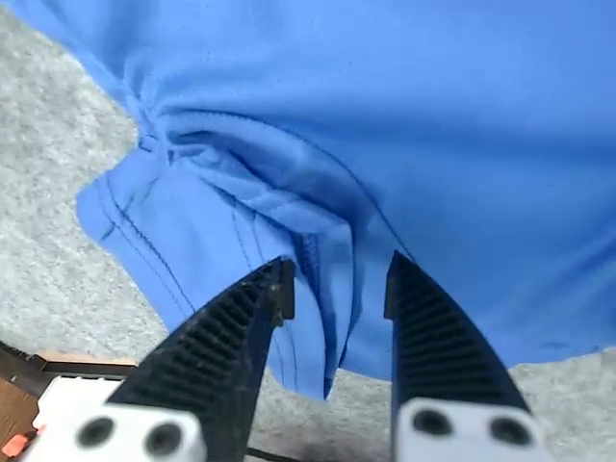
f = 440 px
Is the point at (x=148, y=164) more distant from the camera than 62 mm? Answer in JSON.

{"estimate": true}

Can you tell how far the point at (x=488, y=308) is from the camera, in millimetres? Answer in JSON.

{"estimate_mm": 152}

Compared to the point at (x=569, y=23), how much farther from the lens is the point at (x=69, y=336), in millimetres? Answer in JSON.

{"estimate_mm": 131}

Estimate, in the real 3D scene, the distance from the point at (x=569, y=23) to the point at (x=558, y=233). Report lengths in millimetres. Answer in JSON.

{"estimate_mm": 60}

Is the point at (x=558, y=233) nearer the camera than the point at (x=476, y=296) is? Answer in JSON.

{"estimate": true}

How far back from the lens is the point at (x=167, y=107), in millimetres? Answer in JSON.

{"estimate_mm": 126}

